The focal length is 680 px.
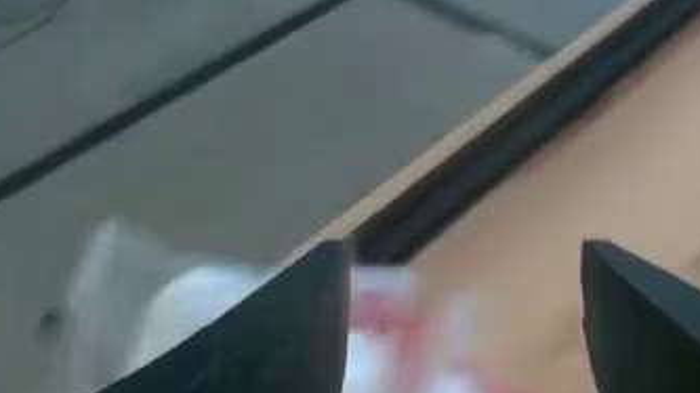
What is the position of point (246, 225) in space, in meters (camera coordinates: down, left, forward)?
(0.064, 0.227, 1.569)

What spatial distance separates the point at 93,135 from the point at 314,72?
62.0 centimetres

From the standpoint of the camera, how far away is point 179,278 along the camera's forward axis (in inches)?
7.67

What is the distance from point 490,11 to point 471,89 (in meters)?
0.379

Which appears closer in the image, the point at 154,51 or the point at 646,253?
the point at 646,253

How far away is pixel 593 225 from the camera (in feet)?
1.031

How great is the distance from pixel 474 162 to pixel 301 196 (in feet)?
4.182

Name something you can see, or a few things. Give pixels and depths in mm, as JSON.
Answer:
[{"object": "white crinkly packet", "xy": [158, 312], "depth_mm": 186}]

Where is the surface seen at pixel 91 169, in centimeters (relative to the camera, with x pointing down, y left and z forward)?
(-7.3, 65.6, 180.7)

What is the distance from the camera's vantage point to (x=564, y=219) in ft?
1.050

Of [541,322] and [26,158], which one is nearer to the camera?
[541,322]

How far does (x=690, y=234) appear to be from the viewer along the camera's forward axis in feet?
0.991

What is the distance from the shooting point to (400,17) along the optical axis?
6.716 ft

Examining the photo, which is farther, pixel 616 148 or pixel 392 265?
pixel 616 148

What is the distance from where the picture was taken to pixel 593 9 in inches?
75.78

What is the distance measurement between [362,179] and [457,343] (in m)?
1.322

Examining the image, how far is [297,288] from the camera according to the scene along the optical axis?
0.087 meters

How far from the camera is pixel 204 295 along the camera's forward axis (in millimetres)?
196
